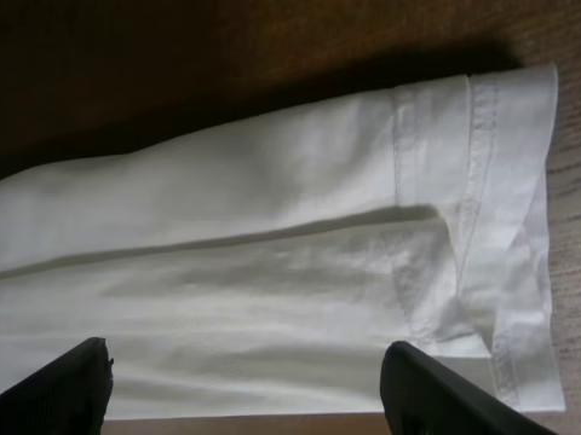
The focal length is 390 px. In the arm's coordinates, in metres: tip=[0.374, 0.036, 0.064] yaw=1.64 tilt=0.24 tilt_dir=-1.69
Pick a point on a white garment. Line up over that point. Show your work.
White garment: pixel (320, 231)
Spot straight below the gripper: (283, 252)
Error right in the picture ≈ 0.013 m
Error up in the picture ≈ 0.009 m
Picture right, in the arm's axes = (cos(yaw), sin(yaw)) = (cos(1.64), sin(1.64)) = (-0.069, 0.998)
Picture up, in the arm's axes = (-sin(yaw), cos(yaw)) = (-0.998, -0.069)
Move = error right * picture right + error up * picture up = 0.013 * (-0.069, 0.998) + 0.009 * (-0.998, -0.069) = (-0.010, 0.012) m
Goal = tip + move = (0.374, 0.036) + (-0.010, 0.012) = (0.364, 0.048) m
Length of the move = sqrt((-0.010)^2 + 0.012^2) = 0.016 m
Already lined up (within 0.02 m)? 0.016 < 0.02, so yes
